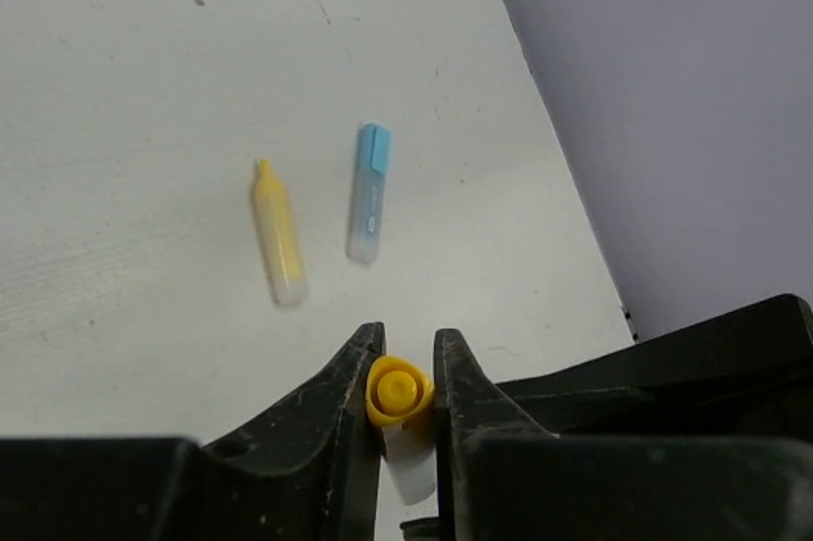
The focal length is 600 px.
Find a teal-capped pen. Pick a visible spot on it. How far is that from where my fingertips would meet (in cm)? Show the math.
Where the fingertips would meet: at (411, 340), depth ~ 14.9 cm
Teal-capped pen: at (375, 138), depth ~ 49.2 cm
Ahead = object depth - fingertip depth = 49.2 - 14.9 = 34.3 cm
Right of the fingertips ~ -4.2 cm
Down from the fingertips ~ -12.7 cm
Distance = sqrt(ahead**2 + right**2 + down**2) = sqrt(34.3**2 + (-4.2)**2 + (-12.7)**2) = 36.8 cm
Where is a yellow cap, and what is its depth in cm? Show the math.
Position in the image: (399, 388)
Opposite edges: (399, 359), (399, 422)
Size in pixels = 422 - 359 = 63 px
Physical size ~ 1.2 cm
Depth = focal length * physical size / size in pixels = 600 * 1.2 / 63 = 11.4 cm
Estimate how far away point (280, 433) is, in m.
0.081
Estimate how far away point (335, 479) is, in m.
0.074
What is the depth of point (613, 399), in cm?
18.1
